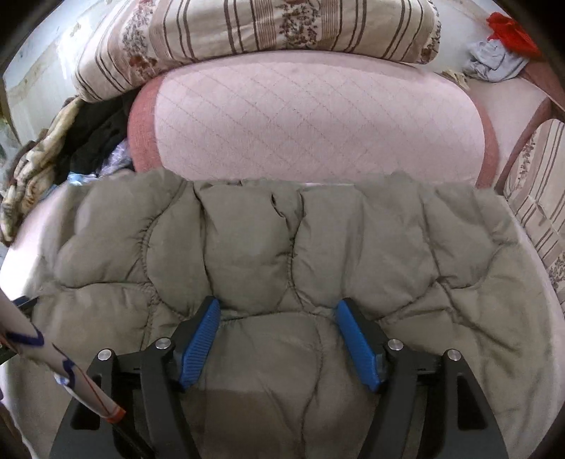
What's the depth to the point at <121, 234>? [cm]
10.2 centimeters
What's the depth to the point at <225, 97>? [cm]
26.0 centimeters
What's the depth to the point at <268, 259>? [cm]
11.4 centimeters
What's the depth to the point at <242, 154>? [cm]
30.6 centimeters
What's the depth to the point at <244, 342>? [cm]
10.4 centimeters
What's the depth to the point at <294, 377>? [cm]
8.8 centimeters
